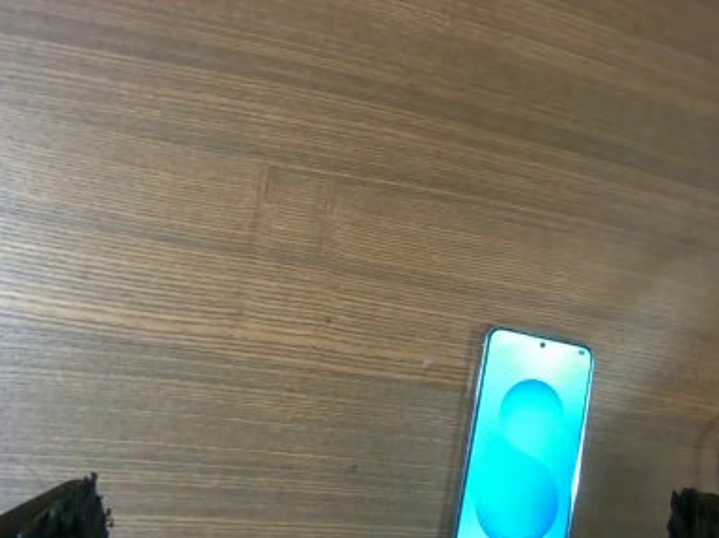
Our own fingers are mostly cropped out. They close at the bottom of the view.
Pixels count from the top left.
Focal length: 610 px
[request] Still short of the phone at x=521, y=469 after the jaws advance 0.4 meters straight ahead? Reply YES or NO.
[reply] NO
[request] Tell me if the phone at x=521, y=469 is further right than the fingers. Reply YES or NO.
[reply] YES
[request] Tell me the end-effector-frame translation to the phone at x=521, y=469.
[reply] right by 0.069 meters, down by 0.163 meters, forward by 0.196 meters
